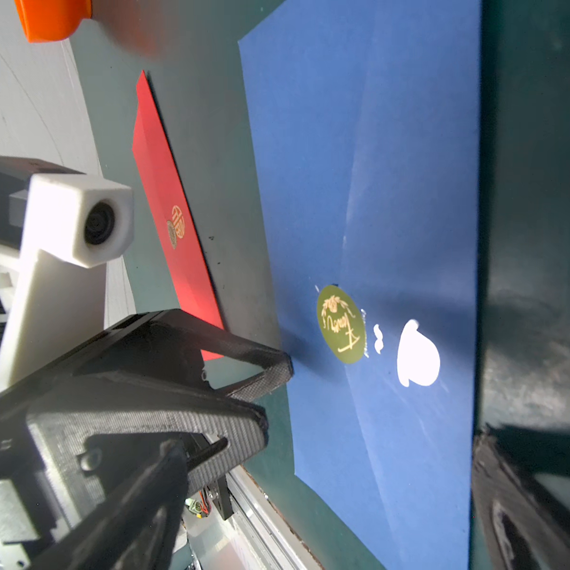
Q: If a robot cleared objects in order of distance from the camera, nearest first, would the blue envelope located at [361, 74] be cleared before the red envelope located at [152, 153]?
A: yes
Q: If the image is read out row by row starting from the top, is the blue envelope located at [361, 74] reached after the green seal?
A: no
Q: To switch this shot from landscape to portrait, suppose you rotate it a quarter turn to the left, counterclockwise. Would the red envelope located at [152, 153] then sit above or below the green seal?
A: below
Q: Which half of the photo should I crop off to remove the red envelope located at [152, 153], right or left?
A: left
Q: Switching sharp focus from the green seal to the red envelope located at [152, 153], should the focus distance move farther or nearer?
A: farther
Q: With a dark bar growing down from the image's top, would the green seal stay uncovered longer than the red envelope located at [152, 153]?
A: yes
